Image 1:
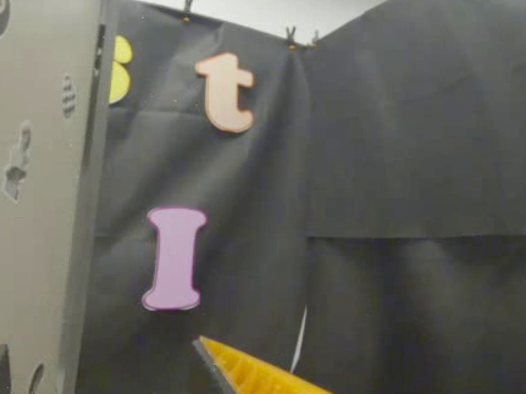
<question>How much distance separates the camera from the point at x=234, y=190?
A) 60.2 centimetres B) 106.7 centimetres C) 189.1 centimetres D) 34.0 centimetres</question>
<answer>B)</answer>
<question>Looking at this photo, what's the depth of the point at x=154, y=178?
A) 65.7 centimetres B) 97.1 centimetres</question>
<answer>B)</answer>
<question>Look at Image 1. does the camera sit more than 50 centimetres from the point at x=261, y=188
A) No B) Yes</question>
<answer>B)</answer>
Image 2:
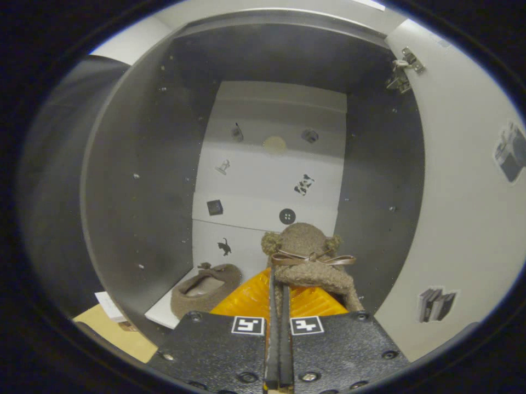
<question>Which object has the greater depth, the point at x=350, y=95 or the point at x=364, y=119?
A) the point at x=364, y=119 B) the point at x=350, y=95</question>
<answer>B)</answer>
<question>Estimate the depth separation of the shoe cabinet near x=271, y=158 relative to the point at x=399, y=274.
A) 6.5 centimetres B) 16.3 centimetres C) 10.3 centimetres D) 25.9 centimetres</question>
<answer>D)</answer>
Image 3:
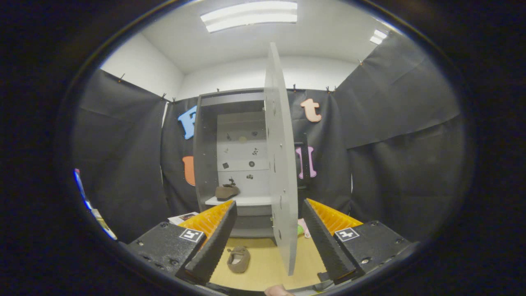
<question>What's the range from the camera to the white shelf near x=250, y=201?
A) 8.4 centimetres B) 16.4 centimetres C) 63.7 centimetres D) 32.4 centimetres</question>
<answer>C)</answer>
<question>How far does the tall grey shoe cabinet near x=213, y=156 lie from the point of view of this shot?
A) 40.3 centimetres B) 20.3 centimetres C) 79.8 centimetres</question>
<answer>C)</answer>
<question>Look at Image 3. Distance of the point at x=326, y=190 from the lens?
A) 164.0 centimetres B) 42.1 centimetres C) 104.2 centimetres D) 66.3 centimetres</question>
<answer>C)</answer>
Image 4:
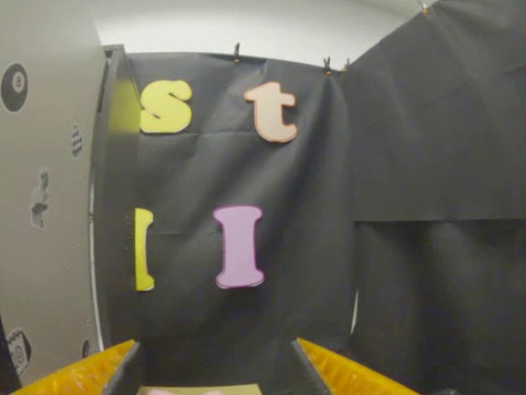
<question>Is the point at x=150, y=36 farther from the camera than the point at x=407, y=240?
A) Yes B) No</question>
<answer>A)</answer>
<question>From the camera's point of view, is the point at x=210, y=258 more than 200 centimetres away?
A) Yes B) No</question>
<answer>B)</answer>
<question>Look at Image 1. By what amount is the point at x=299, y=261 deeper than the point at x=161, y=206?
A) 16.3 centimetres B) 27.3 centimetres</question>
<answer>A)</answer>
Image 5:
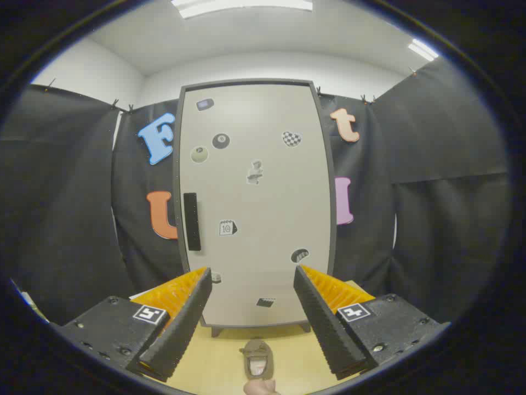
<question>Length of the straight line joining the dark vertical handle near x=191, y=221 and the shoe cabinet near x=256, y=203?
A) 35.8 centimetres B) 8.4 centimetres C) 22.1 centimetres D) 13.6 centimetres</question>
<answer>D)</answer>
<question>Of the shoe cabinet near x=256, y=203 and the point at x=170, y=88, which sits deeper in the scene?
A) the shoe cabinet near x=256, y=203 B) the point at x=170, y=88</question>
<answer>B)</answer>
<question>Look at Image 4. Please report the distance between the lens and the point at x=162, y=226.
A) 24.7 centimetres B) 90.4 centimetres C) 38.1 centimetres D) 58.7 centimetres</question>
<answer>B)</answer>
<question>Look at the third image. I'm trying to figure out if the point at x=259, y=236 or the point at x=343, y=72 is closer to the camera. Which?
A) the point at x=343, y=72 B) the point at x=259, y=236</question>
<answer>B)</answer>
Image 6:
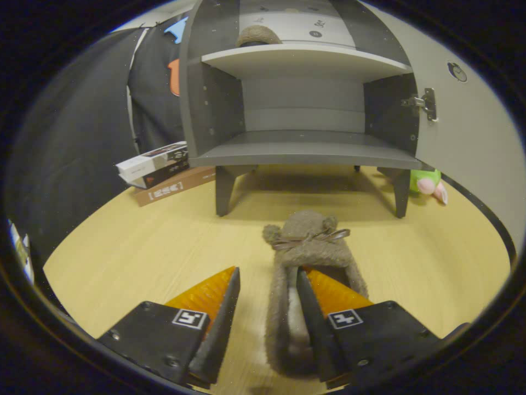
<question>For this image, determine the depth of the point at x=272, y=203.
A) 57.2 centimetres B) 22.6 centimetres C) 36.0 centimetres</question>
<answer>C)</answer>
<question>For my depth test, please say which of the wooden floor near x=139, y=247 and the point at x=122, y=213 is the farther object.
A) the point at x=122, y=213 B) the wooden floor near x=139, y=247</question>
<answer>A)</answer>
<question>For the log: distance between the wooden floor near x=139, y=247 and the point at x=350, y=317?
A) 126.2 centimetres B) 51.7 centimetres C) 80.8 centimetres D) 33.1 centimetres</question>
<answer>D)</answer>
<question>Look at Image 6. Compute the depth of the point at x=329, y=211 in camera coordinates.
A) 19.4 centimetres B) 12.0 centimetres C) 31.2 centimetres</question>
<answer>C)</answer>
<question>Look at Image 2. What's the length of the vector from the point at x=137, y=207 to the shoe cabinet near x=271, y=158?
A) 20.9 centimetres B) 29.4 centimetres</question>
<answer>B)</answer>
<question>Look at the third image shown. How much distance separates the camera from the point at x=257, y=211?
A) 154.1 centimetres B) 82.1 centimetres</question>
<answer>B)</answer>
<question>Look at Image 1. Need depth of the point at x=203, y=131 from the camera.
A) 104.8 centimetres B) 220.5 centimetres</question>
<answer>A)</answer>
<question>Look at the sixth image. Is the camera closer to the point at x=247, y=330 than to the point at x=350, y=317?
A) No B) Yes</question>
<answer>A)</answer>
